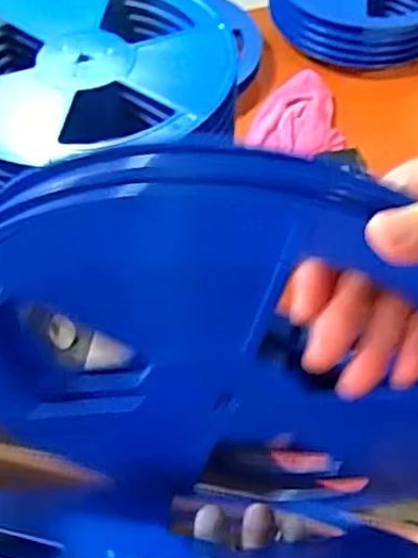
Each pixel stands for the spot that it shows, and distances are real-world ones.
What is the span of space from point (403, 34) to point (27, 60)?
610mm

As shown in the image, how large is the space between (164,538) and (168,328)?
0.404 feet

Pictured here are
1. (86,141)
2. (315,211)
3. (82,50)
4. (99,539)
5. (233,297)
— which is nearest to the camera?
(315,211)

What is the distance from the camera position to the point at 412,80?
1148 mm

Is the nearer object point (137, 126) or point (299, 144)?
point (137, 126)

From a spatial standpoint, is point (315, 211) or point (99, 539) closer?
point (315, 211)

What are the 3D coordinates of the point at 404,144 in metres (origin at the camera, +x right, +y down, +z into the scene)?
(0.326, -0.223, 1.115)

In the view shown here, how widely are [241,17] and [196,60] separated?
18.63 inches

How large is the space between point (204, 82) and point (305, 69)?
19.19 inches

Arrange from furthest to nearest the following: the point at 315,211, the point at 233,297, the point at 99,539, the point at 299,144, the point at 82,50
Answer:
1. the point at 299,144
2. the point at 82,50
3. the point at 99,539
4. the point at 233,297
5. the point at 315,211

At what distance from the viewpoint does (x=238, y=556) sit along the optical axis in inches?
13.88

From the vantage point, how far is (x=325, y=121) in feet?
3.426

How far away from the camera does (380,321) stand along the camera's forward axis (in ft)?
0.947

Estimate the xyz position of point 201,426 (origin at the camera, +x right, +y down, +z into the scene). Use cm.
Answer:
(-0.5, 9.3, 41.8)

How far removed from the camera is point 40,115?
0.687 meters

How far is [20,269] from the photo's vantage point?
12.56 inches

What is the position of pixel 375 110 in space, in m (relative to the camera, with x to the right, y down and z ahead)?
(0.282, -0.283, 1.133)

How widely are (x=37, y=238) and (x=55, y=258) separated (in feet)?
0.048

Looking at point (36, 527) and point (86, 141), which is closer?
point (36, 527)

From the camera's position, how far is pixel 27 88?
0.709 m

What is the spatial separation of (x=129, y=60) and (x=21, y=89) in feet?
0.379

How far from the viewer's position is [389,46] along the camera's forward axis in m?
1.102

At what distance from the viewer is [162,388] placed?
1.287 feet
